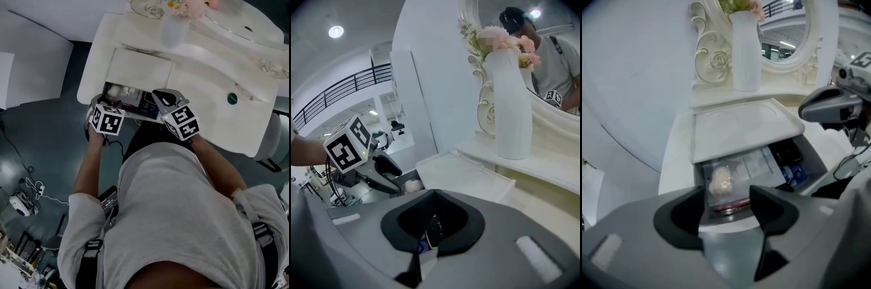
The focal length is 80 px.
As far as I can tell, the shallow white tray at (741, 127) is seventeen centimetres from the camera.
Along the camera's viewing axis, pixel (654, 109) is thirty-three centimetres out.
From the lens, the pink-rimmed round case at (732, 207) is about fourteen centimetres away.
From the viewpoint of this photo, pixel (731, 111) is twenty-one centimetres away.
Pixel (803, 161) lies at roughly sixteen centimetres from the camera.
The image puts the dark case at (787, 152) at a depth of seventeen centimetres.
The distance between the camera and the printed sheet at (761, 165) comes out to seventeen centimetres.
